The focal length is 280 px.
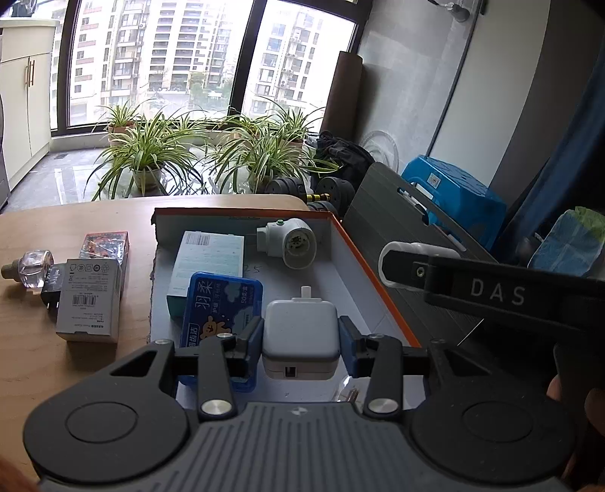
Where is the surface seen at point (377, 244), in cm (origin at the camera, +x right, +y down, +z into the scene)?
(22.8, -4.2, 83.6)

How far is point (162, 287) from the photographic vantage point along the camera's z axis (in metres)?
0.265

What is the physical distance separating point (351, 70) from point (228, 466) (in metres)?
1.781

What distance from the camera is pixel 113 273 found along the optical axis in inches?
8.31

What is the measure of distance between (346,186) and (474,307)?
1.121m

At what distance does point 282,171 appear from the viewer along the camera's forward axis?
46.44 inches

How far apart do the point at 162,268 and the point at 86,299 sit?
102 millimetres

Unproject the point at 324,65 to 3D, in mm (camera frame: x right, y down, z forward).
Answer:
(156, -1295, 1570)

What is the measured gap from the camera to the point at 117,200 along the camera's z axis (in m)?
0.359

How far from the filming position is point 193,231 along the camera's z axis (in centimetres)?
29.4

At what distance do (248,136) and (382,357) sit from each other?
1.268m

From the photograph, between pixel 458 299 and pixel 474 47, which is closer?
pixel 458 299

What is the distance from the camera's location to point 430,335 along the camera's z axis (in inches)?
26.11

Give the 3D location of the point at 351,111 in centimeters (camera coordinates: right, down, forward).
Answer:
(29.8, -88.2, 151.0)

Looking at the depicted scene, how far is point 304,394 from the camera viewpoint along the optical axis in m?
0.215

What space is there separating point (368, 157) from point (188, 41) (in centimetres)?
127.2

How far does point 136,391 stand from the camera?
6.1 centimetres

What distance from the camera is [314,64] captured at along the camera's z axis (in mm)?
1544

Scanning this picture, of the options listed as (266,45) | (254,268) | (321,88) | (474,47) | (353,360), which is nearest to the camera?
(353,360)

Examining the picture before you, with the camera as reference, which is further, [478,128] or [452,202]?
[478,128]

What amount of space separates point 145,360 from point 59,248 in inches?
12.14

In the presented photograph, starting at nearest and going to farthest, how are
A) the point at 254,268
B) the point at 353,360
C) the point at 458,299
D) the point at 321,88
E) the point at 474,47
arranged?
1. the point at 458,299
2. the point at 353,360
3. the point at 254,268
4. the point at 474,47
5. the point at 321,88

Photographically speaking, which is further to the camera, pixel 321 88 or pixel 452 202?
pixel 321 88
